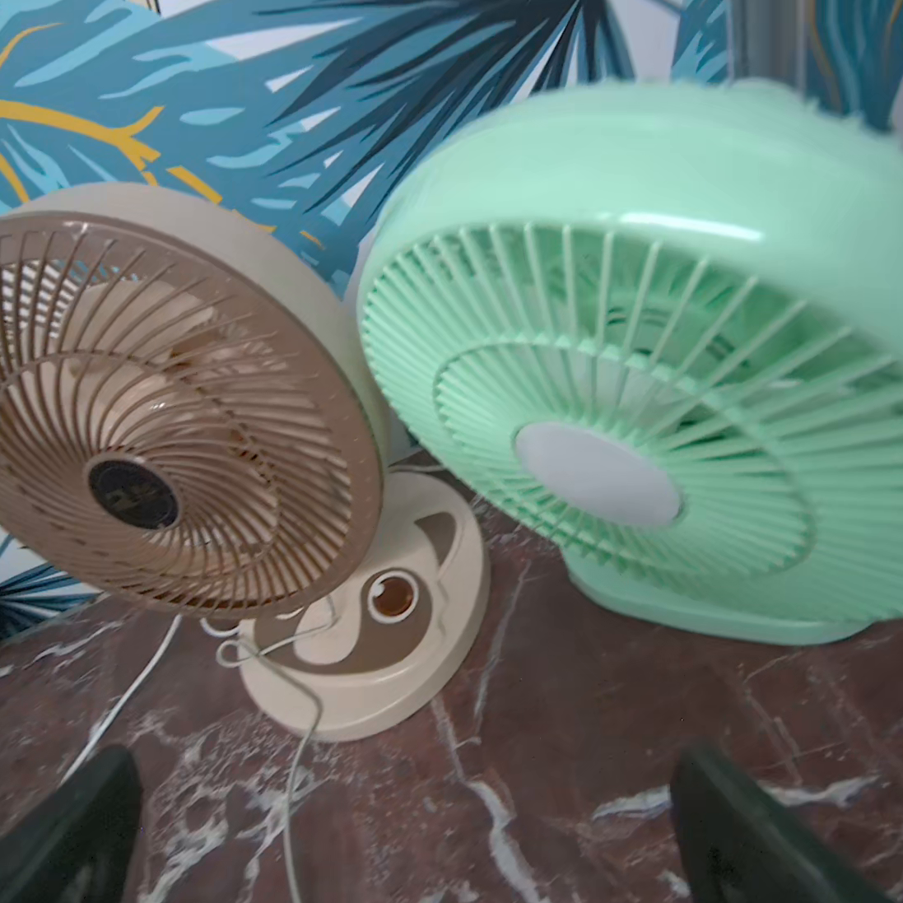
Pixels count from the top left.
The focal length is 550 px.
In the photo, the beige desk fan near (141, 415) appears, relative to the green fan near (722, 381), more to the left.
toward the beige desk fan near (141, 415), the camera-relative depth direction for the green fan near (722, 381): farther
Gripper direction (vertical, image) to get away from the green fan near (722, 381): down.
